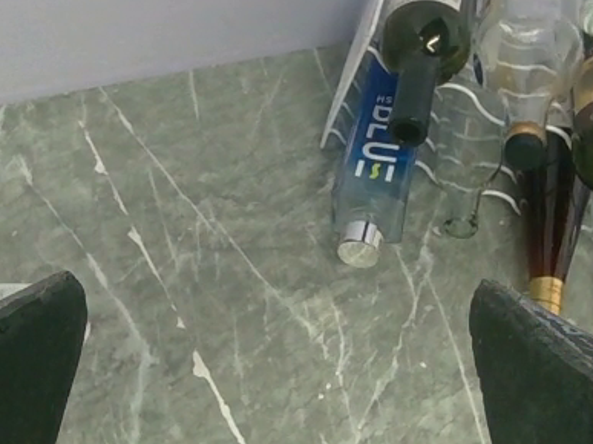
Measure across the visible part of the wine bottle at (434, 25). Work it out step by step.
Real span: about 6.8 cm
Edges: (385, 19), (470, 31)
Span in the image = sqrt((470 - 385)^2 + (31 - 19)^2) = 86 px
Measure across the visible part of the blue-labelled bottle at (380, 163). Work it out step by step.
Real span: about 5.7 cm
Edges: (344, 157), (412, 169)
Span in the image = sqrt((412 - 344)^2 + (169 - 157)^2) = 69 px
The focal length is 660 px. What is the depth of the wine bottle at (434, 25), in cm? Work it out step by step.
Distance from the camera = focal length * real span / span in the image = 660 * 6.8 / 86 = 52.2 cm
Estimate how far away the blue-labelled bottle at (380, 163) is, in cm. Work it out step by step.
Distance from the camera = focal length * real span / span in the image = 660 * 5.7 / 69 = 54.5 cm
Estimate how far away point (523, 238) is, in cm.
64.5
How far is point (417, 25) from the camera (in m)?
0.516
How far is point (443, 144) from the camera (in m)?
0.630
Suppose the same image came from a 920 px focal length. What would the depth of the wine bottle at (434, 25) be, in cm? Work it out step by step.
Distance from the camera = focal length * real span / span in the image = 920 * 6.8 / 86 = 72.7 cm
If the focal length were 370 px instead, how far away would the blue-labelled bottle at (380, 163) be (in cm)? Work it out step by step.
Distance from the camera = focal length * real span / span in the image = 370 * 5.7 / 69 = 30.6 cm
